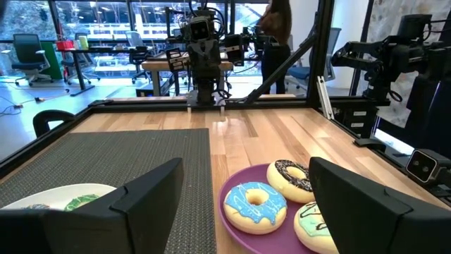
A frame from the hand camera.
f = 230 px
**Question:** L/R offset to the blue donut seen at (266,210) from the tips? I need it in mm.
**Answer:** Looks like 38 mm to the right.

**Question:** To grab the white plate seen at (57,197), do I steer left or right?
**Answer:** Easy: left.

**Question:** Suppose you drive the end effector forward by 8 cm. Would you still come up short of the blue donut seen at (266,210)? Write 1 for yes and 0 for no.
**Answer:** 1

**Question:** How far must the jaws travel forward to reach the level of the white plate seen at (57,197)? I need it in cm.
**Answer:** 17.5 cm or so.

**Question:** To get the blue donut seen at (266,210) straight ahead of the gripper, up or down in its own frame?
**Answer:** Go down.

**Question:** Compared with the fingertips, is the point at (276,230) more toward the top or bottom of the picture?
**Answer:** The point at (276,230) is nearer the bottom of the picture than the fingertips.

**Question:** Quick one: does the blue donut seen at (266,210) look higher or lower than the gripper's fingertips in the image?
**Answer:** The blue donut seen at (266,210) is lower in the image.

